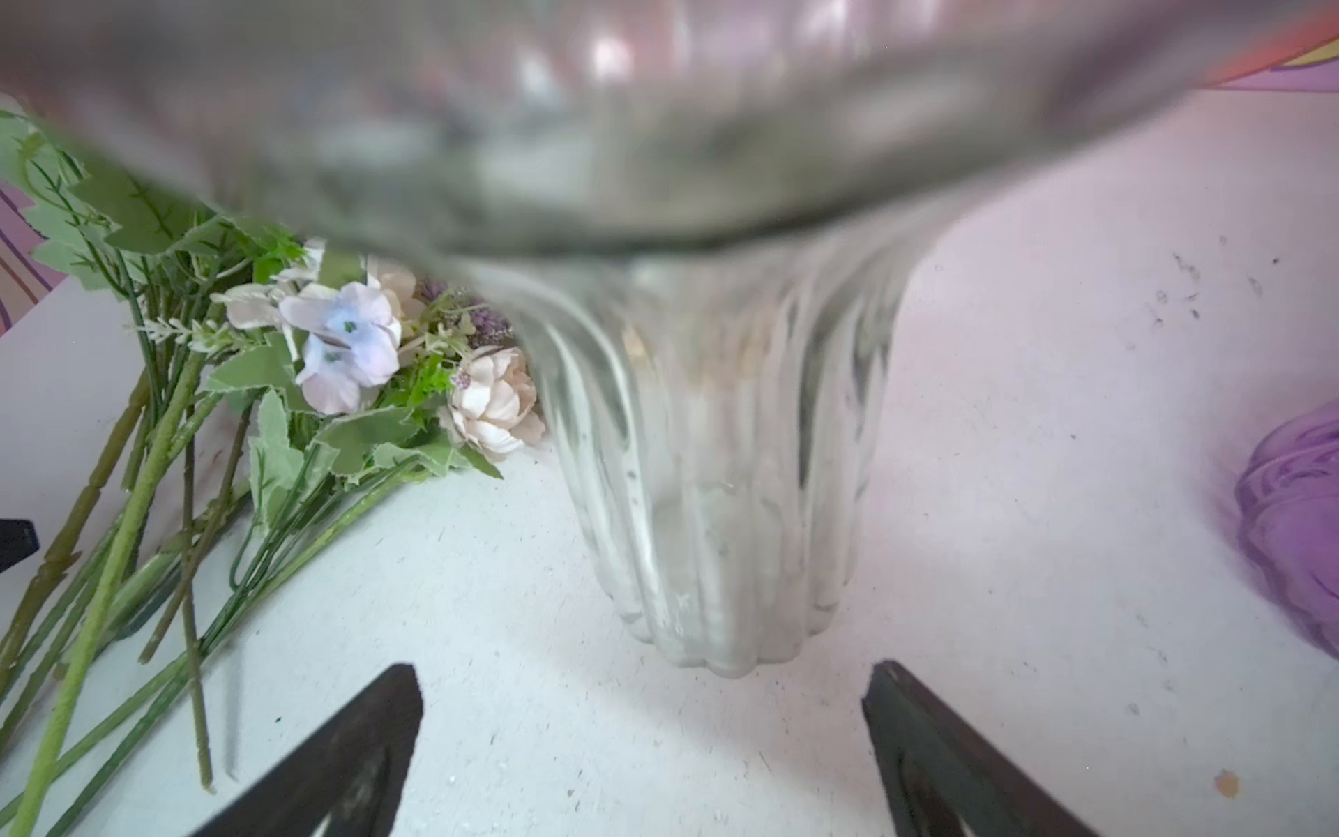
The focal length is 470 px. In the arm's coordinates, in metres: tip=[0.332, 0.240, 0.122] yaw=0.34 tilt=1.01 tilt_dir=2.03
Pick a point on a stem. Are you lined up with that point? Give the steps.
Stem: pixel (155, 463)
Where the gripper would land if it went straight down: (686, 699)
Offset right in the image ≈ -0.255 m
Offset up in the image ≈ 0.098 m
Image right, in the arm's axes = (cos(yaw), sin(yaw)) = (cos(0.34), sin(0.34)) = (0.943, 0.333)
Image up, in the arm's axes = (-sin(yaw), cos(yaw)) = (-0.333, 0.943)
Move = offset right × image right + offset up × image up = -0.255 × (0.943, 0.333) + 0.098 × (-0.333, 0.943) = (-0.273, 0.007) m
Goal = tip + move = (0.332, 0.240) + (-0.273, 0.007) = (0.059, 0.247) m
Length of the move = √((-0.273)² + 0.007²) = 0.273 m
Lined up (within 0.02 m)? 0.273 ≥ 0.02, so no
